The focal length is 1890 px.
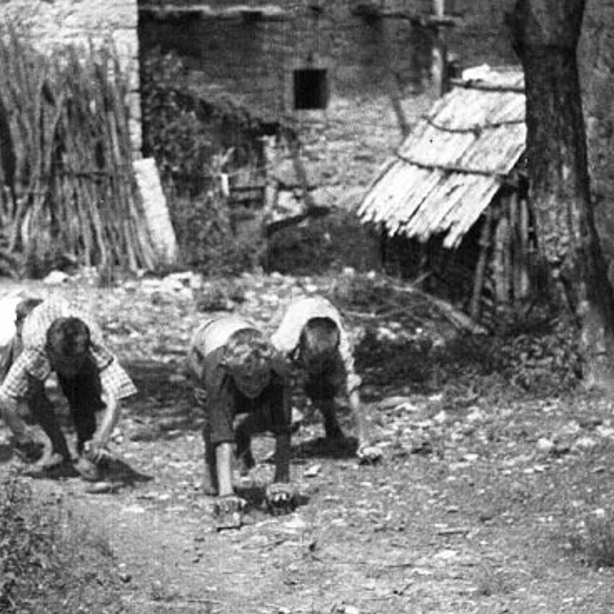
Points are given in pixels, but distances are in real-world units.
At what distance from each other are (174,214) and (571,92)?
23.2ft

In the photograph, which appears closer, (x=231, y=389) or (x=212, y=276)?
(x=231, y=389)

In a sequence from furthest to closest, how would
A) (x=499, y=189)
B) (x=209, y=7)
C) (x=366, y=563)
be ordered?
1. (x=209, y=7)
2. (x=499, y=189)
3. (x=366, y=563)

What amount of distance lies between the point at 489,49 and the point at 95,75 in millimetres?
5149

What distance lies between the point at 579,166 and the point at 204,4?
8384 mm

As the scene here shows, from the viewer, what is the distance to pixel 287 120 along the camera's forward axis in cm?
1968

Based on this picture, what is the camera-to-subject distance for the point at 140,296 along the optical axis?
1616cm

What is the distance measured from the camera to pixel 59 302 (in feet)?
32.0

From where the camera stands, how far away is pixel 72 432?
11.0 m

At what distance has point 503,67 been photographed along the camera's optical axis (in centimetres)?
1994

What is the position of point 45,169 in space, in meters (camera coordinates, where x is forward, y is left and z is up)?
(17.03, 2.35, 1.24)

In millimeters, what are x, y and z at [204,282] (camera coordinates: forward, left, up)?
(16973, 921, 217)

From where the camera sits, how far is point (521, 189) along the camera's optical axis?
14.9 metres

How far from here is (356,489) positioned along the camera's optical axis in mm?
9603

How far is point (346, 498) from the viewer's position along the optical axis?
9.45m

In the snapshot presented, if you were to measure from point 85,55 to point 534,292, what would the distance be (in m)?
5.49

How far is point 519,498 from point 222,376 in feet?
5.28

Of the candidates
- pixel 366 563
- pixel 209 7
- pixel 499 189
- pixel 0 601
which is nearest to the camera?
pixel 0 601

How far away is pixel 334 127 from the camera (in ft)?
65.5

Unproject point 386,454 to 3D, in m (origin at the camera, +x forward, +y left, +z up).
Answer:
(10.31, -0.43, -0.80)

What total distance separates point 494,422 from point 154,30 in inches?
358

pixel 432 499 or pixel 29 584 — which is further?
pixel 432 499

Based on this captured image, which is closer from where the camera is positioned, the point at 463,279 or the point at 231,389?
the point at 231,389
